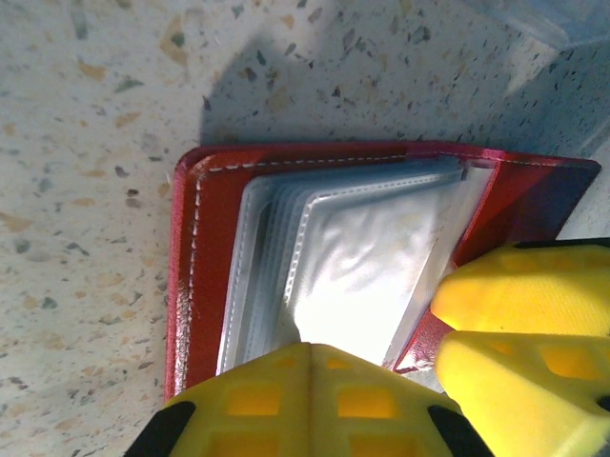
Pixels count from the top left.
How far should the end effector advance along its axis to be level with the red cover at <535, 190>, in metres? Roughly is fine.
0.07 metres.
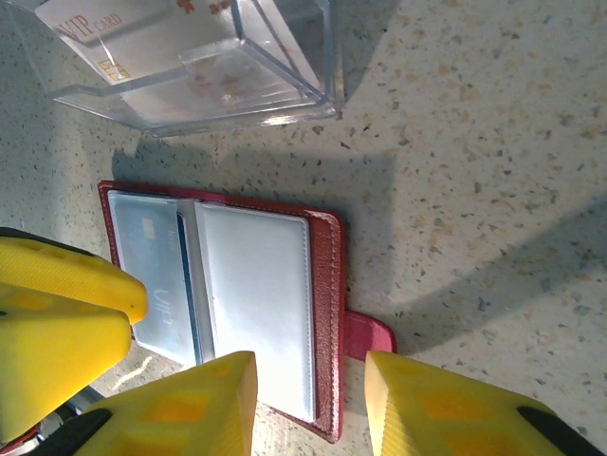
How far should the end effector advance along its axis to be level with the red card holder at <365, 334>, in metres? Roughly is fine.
0.04 metres.
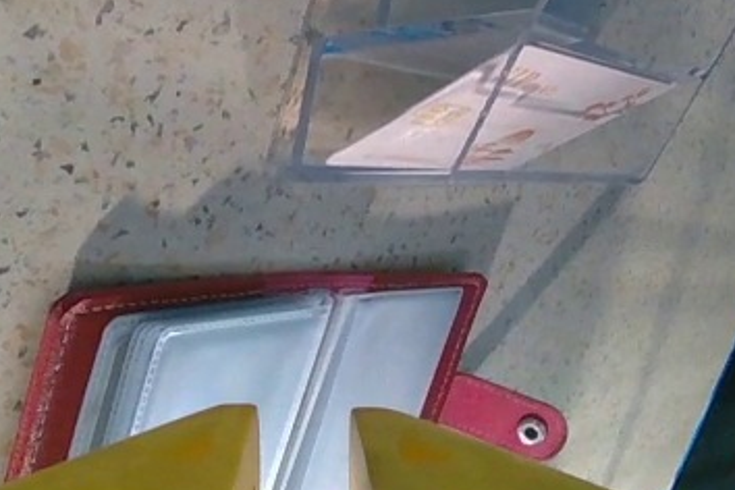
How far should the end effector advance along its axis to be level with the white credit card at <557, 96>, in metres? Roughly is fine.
0.12 metres.
